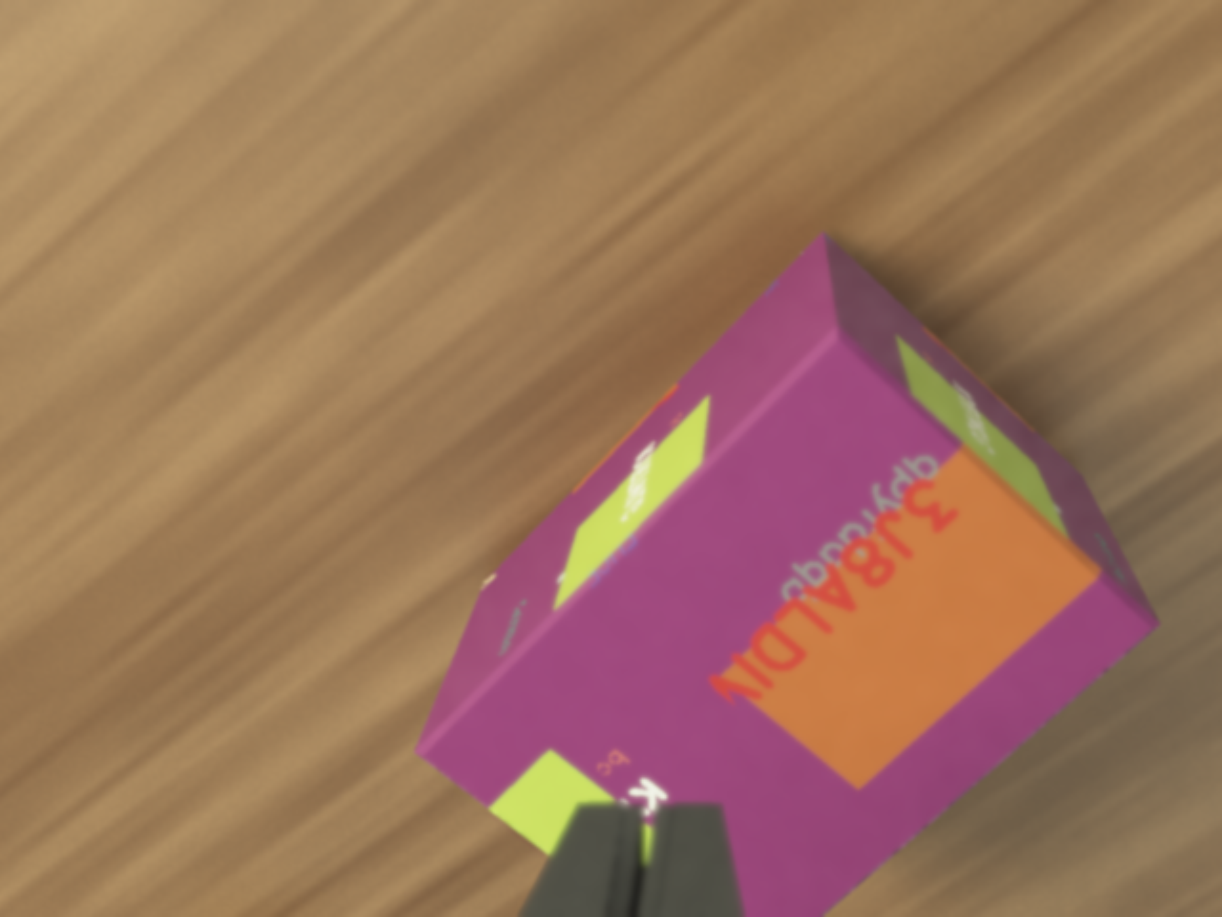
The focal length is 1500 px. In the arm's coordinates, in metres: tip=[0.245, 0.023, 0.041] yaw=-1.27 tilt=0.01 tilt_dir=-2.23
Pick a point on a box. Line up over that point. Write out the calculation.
Box: pixel (793, 600)
Going straight down, the gripper lands at: (677, 676)
Error right in the picture ~ 0.012 m
Error up in the picture ~ 0.009 m
Picture right, in the arm's axes = (cos(yaw), sin(yaw)) = (cos(-1.27), sin(-1.27)) = (0.296, -0.955)
Picture up, in the arm's axes = (-sin(yaw), cos(yaw)) = (0.955, 0.296)
Move = error right * picture right + error up * picture up = 0.012 * (0.296, -0.955) + 0.009 * (0.955, 0.296) = (0.012, -0.009) m
New position = tip + move = (0.245, 0.023) + (0.012, -0.009) = (0.257, 0.014) m
Distance to move = sqrt(0.012**2 + (-0.009)**2) = 0.015 m
Lined up to begin with (within 0.02 m)? 0.015 < 0.02, so yes
